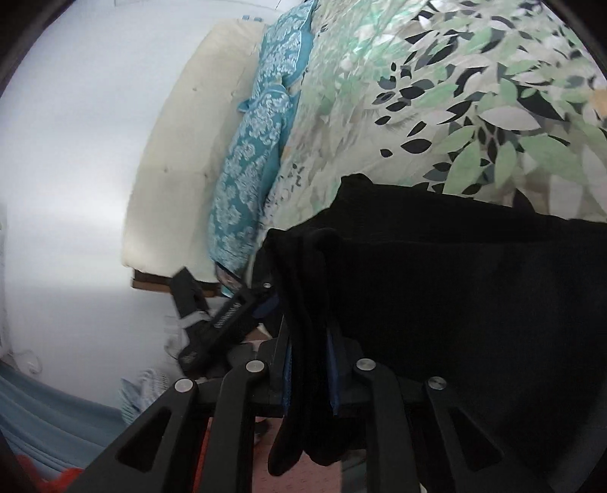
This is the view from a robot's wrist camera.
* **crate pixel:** not in view
